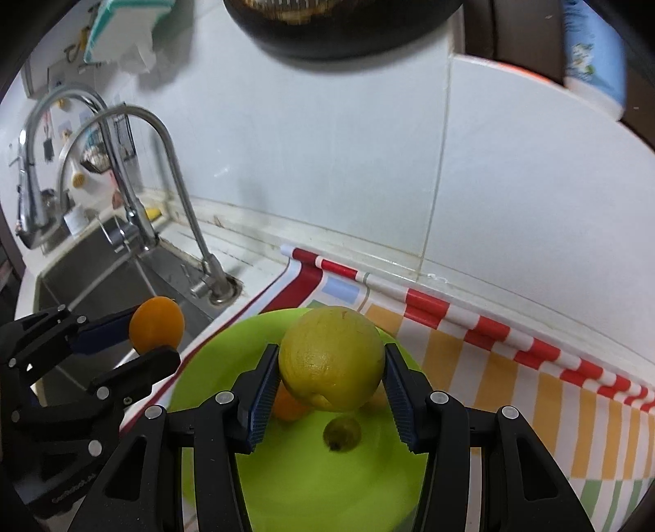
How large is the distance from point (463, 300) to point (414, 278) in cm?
5.4

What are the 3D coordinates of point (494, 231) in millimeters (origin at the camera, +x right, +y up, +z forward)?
(134, 41, 173)

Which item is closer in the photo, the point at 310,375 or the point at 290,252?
the point at 310,375

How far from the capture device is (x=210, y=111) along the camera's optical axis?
24.4 cm

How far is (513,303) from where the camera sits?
0.196 metres

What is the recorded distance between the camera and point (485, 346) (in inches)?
8.56

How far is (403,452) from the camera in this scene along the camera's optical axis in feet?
0.486

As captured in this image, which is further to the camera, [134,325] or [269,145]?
[269,145]

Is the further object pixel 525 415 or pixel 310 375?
pixel 525 415

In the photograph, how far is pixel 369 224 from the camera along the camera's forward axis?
24.1 centimetres

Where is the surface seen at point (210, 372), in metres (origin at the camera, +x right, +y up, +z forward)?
(-0.108, -0.081, 0.197)

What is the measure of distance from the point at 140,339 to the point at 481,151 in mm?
250

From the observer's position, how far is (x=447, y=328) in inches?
9.26

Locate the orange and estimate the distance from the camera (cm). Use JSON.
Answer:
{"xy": [156, 323], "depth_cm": 11.1}

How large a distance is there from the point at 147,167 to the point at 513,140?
0.667 metres

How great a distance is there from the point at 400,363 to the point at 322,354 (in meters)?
0.033

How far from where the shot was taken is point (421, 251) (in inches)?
8.96

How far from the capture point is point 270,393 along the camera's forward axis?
0.304ft

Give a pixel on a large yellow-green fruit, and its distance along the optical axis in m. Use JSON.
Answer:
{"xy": [333, 359], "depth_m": 0.094}
